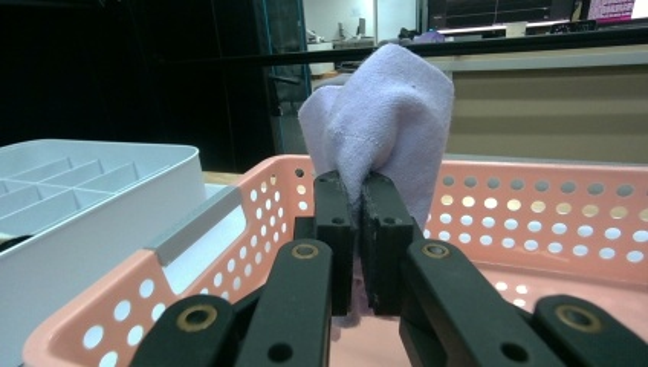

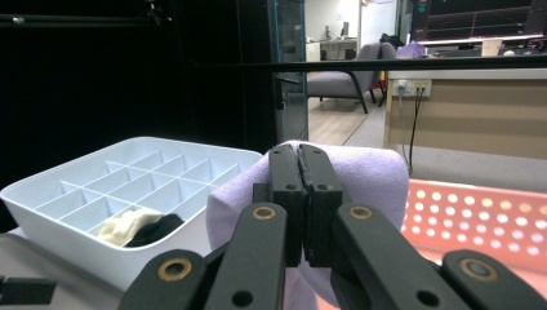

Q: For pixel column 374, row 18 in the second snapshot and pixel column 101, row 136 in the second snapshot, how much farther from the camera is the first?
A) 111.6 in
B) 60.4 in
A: A
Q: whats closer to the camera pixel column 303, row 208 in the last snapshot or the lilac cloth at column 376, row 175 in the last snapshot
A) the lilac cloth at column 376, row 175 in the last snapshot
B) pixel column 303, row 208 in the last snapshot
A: B
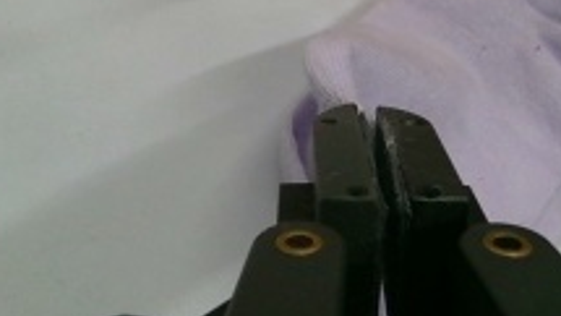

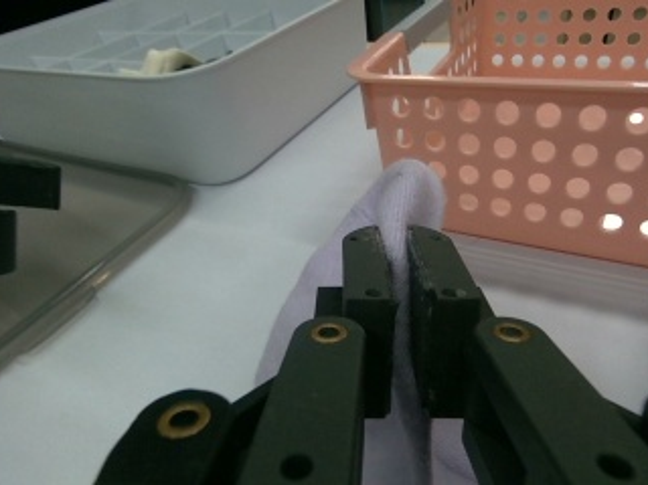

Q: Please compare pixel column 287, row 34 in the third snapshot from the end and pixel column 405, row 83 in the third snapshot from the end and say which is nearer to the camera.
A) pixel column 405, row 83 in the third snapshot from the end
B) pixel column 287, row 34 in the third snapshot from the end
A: A
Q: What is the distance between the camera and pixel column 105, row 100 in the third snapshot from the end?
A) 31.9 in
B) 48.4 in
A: B
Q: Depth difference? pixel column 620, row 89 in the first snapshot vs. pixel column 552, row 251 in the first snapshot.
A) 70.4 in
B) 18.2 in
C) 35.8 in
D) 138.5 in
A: C
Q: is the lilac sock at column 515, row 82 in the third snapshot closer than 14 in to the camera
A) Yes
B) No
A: A
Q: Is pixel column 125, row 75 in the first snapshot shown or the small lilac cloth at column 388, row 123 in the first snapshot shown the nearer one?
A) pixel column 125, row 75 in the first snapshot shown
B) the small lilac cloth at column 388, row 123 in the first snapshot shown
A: B
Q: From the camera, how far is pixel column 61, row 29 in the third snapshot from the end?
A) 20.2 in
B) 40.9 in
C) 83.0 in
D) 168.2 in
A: B
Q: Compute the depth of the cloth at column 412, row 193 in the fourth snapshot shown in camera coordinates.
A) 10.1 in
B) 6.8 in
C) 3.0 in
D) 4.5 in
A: D
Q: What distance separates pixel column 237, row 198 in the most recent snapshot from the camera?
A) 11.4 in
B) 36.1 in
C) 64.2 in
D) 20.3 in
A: A
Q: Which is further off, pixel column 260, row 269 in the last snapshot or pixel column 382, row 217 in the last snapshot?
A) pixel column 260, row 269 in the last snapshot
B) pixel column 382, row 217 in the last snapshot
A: A
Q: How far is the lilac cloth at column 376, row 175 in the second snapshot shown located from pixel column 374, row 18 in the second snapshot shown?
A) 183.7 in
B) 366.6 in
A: A
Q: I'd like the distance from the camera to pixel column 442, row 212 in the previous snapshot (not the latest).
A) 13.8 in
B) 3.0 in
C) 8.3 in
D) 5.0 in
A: B
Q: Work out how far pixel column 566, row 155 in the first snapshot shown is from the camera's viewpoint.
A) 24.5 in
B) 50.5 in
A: B
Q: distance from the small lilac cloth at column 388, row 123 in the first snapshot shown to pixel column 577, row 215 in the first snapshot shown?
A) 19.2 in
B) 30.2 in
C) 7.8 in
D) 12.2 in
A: C
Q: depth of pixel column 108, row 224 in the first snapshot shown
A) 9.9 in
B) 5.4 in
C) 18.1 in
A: A
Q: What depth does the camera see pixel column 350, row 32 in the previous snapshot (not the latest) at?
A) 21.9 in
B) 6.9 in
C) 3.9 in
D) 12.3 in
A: B
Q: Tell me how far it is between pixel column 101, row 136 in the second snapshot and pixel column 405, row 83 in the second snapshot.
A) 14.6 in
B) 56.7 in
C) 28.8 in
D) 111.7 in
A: B
